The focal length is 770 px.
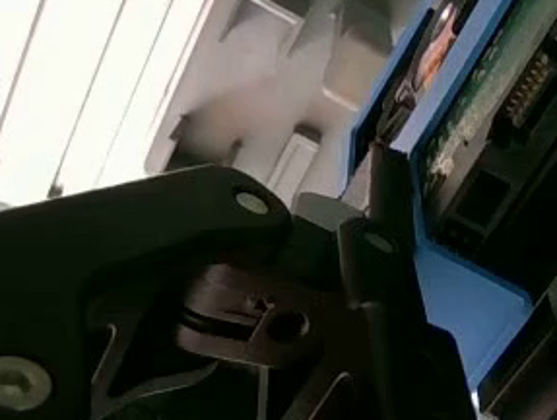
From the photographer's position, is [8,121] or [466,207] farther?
[8,121]

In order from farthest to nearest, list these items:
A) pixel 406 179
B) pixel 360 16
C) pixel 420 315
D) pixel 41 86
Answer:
pixel 41 86
pixel 360 16
pixel 406 179
pixel 420 315

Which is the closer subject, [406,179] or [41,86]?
[406,179]

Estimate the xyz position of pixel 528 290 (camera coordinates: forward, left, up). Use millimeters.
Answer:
(130, -44, -14)

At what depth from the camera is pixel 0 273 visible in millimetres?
84

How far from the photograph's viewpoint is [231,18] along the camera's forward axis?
0.428 m

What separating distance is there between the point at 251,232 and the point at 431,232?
41 millimetres

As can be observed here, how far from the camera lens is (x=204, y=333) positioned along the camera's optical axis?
4.18 inches

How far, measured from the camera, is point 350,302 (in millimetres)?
101

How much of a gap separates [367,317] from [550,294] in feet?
0.180

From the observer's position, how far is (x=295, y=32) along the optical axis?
413 mm

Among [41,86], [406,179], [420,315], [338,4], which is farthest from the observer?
[41,86]

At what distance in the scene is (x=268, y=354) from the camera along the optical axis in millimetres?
108

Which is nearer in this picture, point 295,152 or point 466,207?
point 466,207

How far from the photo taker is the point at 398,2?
438mm

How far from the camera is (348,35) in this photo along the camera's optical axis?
12.40 inches

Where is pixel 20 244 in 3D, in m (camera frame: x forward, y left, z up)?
(0.089, 0.028, -0.004)

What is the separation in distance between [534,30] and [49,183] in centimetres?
42.5

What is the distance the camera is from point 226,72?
18.19 inches

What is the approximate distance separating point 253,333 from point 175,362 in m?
0.011

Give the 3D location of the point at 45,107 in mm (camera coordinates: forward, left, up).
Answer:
(489, 136, 59)

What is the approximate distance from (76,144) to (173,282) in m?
0.412

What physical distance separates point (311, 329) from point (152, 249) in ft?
0.088
